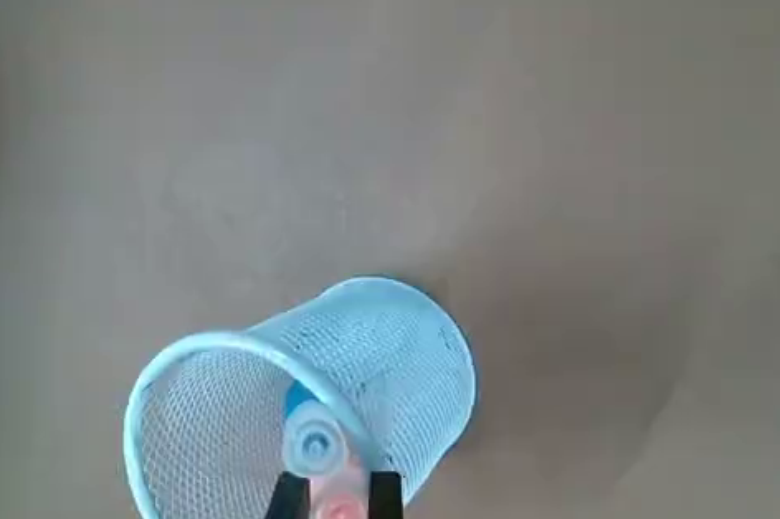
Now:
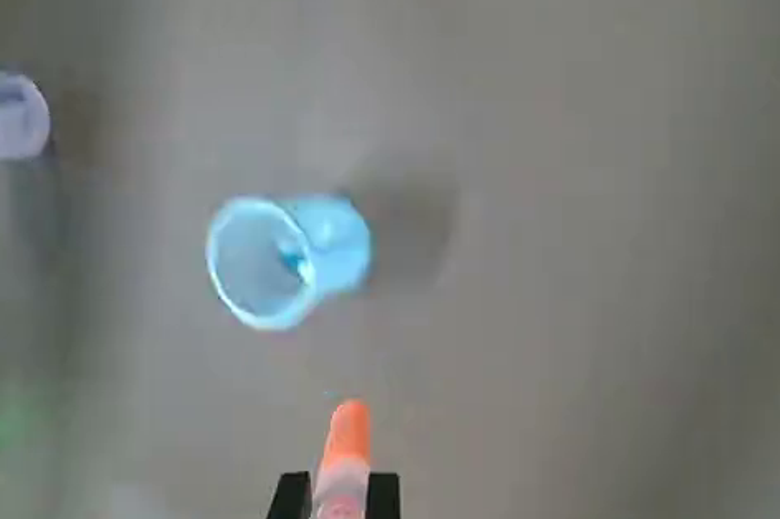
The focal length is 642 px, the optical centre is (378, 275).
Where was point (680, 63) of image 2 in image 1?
out of view
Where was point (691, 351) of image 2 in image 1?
out of view
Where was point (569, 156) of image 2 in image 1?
out of view
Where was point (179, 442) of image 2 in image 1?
out of view
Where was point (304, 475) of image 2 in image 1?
on the gripper
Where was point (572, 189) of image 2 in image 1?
out of view
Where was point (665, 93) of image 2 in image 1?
out of view
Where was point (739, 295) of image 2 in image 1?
out of view
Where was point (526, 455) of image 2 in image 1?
out of view
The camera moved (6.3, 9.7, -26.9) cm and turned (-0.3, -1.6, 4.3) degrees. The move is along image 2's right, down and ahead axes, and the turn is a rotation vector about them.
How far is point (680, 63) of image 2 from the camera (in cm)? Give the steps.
Match in image 1: out of view, so can't triangulate
Estimated depth ≈ 39.0 cm
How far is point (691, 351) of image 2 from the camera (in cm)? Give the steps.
Match in image 1: out of view, so can't triangulate
Estimated depth ≈ 41.9 cm
